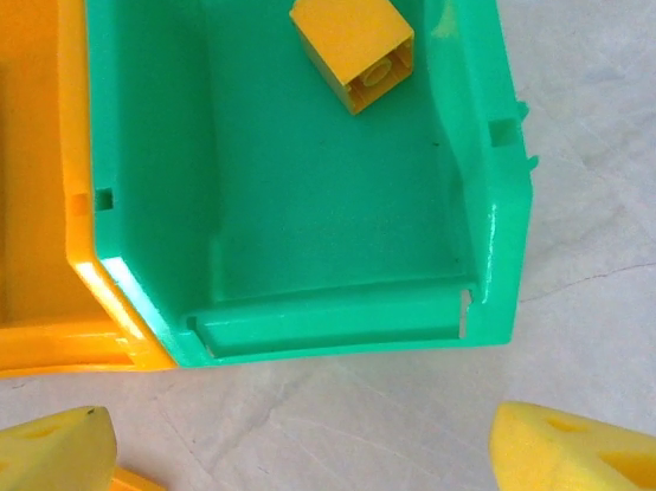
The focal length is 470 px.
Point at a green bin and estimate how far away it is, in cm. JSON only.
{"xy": [276, 225], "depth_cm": 20.6}
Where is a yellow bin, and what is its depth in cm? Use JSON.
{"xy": [7, 310], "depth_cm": 23.5}
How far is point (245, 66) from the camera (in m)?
0.217
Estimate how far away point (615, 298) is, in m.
0.172
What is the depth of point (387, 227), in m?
0.194
